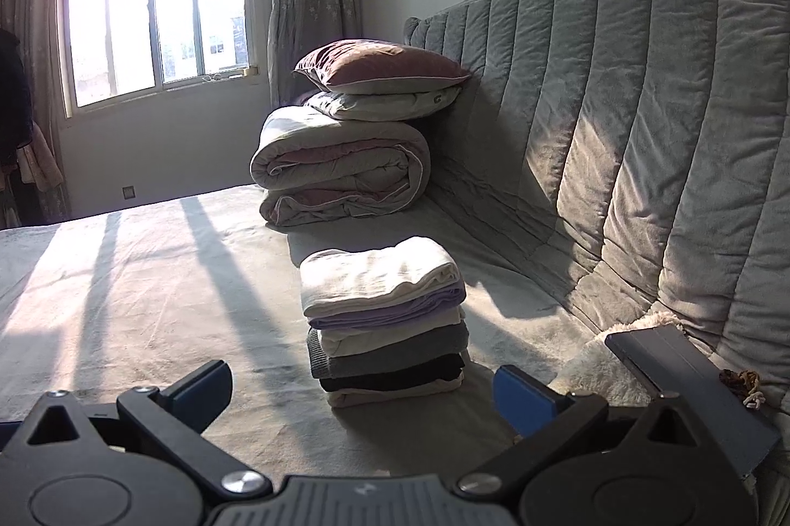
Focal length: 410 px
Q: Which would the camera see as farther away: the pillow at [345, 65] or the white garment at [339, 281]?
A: The pillow.
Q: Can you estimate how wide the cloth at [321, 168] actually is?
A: 0.275 m.
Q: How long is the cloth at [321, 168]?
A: 0.501 m.
